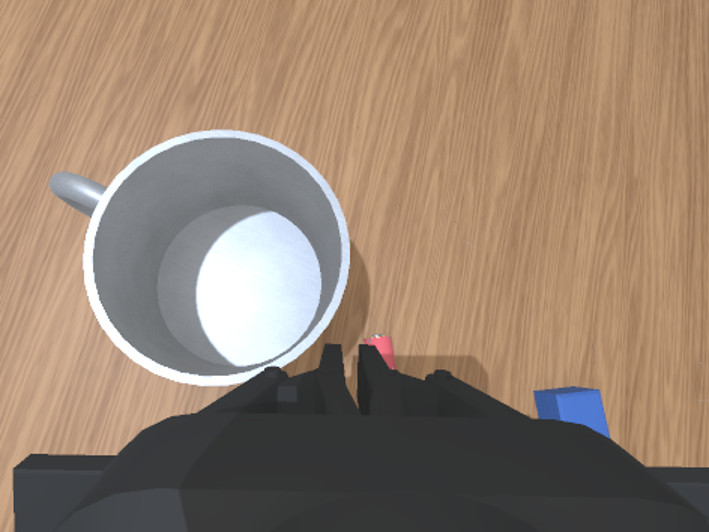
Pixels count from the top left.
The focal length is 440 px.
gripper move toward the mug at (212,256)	2.7 inches to the left, 1.3 inches up and 3.1 inches forward
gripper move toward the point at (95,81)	5.5 inches to the left, 5.1 inches up and 4.2 inches forward
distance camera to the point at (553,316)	9.7 inches
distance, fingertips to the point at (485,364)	4.6 inches
